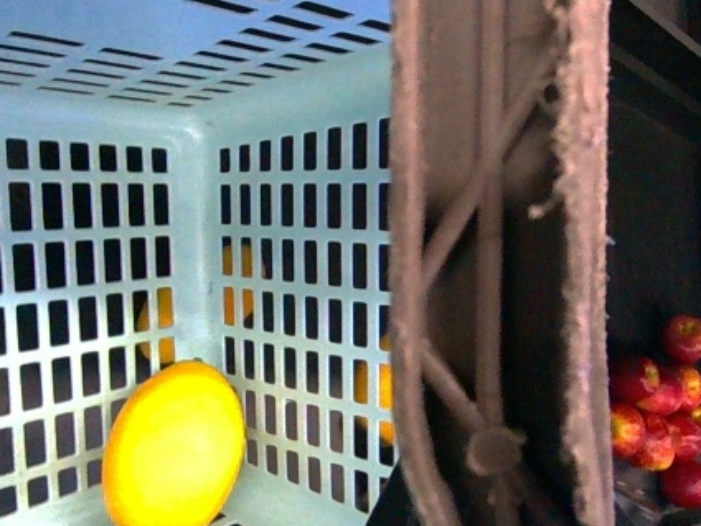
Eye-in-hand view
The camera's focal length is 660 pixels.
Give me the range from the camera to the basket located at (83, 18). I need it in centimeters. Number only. 21.0
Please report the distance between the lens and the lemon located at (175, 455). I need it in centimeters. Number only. 31.2
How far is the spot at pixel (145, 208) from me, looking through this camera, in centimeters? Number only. 34.0
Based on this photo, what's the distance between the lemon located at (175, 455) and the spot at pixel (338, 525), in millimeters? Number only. 82
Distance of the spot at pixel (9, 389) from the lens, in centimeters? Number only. 30.4
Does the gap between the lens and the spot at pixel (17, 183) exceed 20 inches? No.
